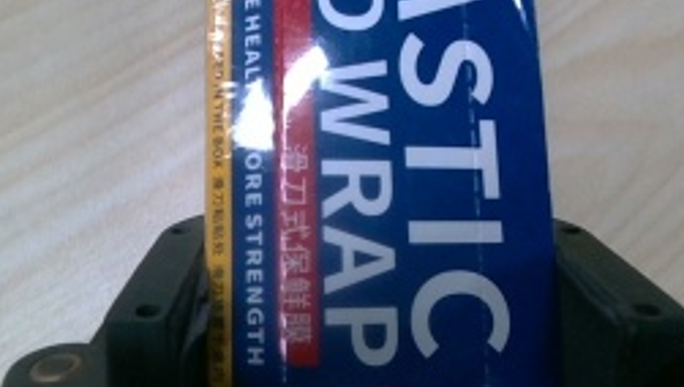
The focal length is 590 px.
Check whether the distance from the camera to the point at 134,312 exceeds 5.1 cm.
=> yes
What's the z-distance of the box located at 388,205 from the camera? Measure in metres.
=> 0.087
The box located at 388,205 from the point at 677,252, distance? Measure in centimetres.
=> 9.5
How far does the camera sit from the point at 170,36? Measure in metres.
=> 0.139
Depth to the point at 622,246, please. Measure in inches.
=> 5.6
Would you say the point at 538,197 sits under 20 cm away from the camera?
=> yes
